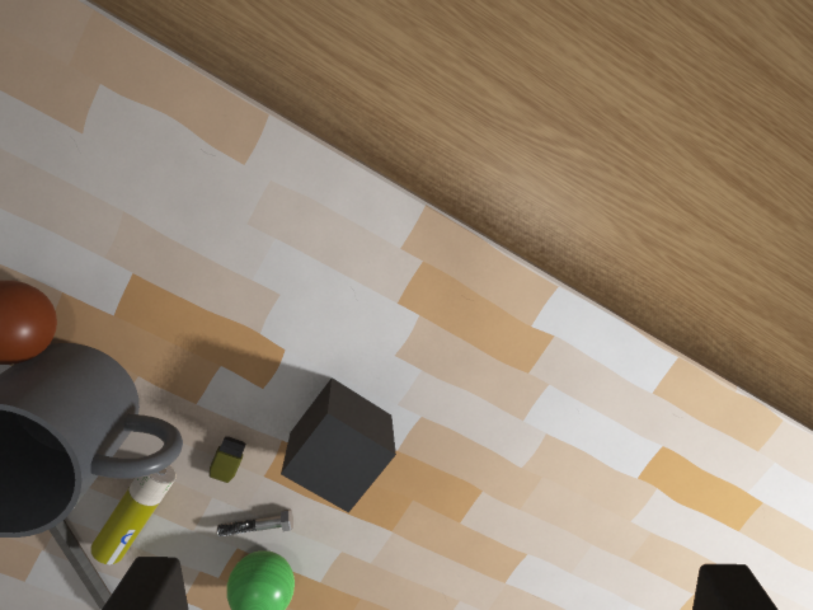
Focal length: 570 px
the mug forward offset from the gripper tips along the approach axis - 15.6 cm.
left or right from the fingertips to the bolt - Left.
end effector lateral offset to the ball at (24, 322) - 20.8 cm left.
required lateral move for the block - Left.
